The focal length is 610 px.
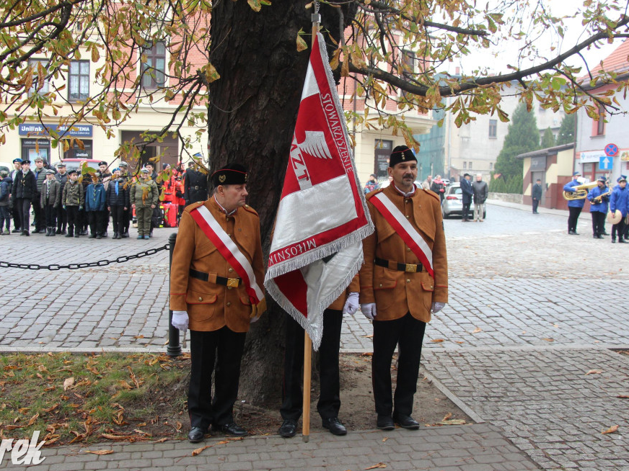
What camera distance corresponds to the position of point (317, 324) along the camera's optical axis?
4290 millimetres

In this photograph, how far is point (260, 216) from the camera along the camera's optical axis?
196 inches

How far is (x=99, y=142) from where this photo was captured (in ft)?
104

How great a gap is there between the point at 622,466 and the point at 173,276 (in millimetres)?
3288

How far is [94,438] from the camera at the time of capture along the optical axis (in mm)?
4263

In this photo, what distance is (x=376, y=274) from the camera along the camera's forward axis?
4.62 m

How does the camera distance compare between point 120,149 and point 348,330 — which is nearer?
point 120,149

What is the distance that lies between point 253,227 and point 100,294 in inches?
203

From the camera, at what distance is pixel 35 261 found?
1145 cm

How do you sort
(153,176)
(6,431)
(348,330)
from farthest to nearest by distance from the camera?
(153,176), (348,330), (6,431)

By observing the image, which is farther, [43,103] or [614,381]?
[614,381]

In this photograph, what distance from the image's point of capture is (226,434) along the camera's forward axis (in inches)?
174

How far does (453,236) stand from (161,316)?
13.8 meters

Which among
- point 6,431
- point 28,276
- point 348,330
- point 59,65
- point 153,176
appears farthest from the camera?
point 153,176

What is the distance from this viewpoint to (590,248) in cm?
1710

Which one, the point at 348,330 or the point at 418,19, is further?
the point at 348,330

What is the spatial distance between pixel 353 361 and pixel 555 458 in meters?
2.45

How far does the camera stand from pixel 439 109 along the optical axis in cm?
573

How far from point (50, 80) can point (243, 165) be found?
7.17 ft

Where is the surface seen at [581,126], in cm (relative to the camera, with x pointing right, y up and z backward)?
(1791, 733, -4124)

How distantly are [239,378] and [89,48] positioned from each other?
123 inches

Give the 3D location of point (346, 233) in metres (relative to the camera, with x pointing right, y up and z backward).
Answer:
(0.23, 0.01, -4.32)

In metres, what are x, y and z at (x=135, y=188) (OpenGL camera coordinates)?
(-4.80, 1.27, -16.21)
